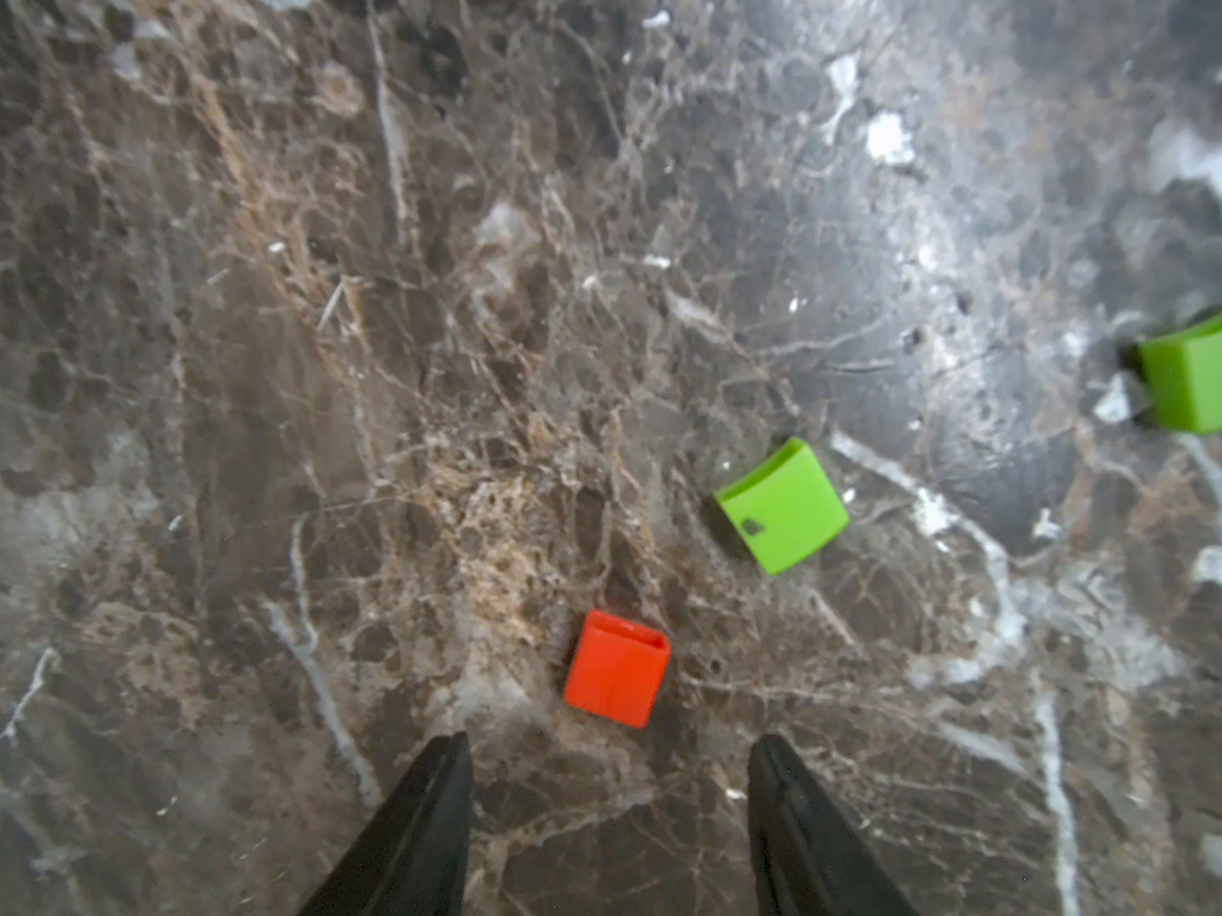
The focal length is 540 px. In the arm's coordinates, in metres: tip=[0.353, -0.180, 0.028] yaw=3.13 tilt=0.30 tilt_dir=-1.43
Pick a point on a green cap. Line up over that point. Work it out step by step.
Green cap: at (783, 507)
Going straight down, the gripper lands at: (609, 715)
Error right in the image ≈ 0.032 m
Error up in the image ≈ 0.040 m
Image right, in the arm's axes = (cos(yaw), sin(yaw)) = (cos(3.13), sin(3.13)) = (-1.000, 0.012)
Image up, in the arm's axes = (-sin(yaw), cos(yaw)) = (-0.012, -1.000)
Move = error right · image right + error up · image up = 0.032 · (-1.000, 0.012) + 0.040 · (-0.012, -1.000) = (-0.032, -0.040) m
New position = tip + move = (0.353, -0.180) + (-0.032, -0.040) = (0.321, -0.220) m
Length of the move = √((-0.032)² + (-0.040)²) = 0.051 m
Lined up before moving (within 0.02 m)? 0.051 ≥ 0.02, so no
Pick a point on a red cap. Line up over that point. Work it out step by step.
Red cap: at (615, 668)
Going straight down, the gripper lands at: (609, 715)
Error right in the image ≈ 0.001 m
Error up in the image ≈ 0.010 m
Image right, in the arm's axes = (cos(yaw), sin(yaw)) = (cos(3.13), sin(3.13)) = (-1.000, 0.012)
Image up, in the arm's axes = (-sin(yaw), cos(yaw)) = (-0.012, -1.000)
Move = error right · image right + error up · image up = 0.001 · (-1.000, 0.012) + 0.010 · (-0.012, -1.000) = (-0.001, -0.010) m
New position = tip + move = (0.353, -0.180) + (-0.001, -0.010) = (0.352, -0.190) m
Length of the move = √((-0.001)² + (-0.010)²) = 0.010 m
Lined up before moving (within 0.02 m)? 0.010 < 0.02, so yes
